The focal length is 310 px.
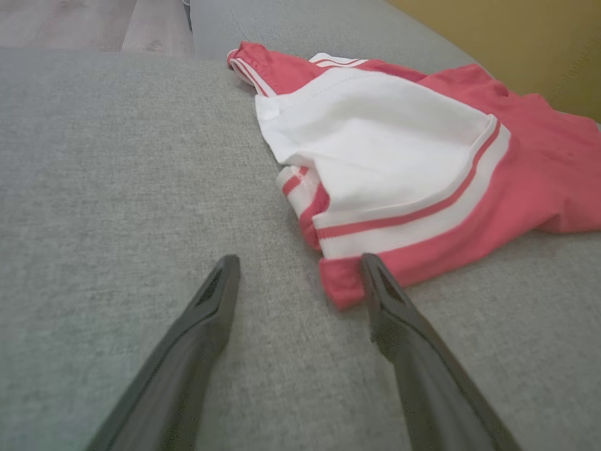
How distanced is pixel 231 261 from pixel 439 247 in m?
0.082

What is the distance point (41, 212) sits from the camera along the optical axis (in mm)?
103

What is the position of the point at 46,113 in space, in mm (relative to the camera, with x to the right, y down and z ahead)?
(-124, -55, 145)

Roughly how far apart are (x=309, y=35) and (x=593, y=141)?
0.383m

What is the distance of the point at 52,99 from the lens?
0.512 feet

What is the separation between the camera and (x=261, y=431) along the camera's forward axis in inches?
2.93

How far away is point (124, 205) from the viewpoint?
11.3 centimetres

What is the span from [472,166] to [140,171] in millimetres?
156

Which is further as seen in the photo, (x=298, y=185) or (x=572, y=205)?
(x=572, y=205)

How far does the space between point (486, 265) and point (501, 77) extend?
0.725 m

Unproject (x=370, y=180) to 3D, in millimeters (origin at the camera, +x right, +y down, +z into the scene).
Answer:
(29, -19, 126)

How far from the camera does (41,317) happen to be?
80mm

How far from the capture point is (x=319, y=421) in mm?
79

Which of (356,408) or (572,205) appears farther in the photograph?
(572,205)

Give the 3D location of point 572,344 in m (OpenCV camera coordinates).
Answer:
(0.107, 0.047, 0.115)

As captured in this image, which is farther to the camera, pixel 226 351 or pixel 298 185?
pixel 298 185

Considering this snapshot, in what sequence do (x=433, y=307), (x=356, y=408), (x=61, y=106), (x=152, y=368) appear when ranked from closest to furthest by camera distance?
(x=152, y=368) < (x=356, y=408) < (x=433, y=307) < (x=61, y=106)

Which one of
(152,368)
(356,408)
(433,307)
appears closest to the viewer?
(152,368)

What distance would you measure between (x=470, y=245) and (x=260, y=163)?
0.102 meters

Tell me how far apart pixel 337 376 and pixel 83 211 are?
10.3 cm

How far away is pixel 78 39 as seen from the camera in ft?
3.615

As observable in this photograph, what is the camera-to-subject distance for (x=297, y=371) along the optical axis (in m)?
0.086

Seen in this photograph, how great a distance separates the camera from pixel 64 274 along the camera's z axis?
9.0 centimetres
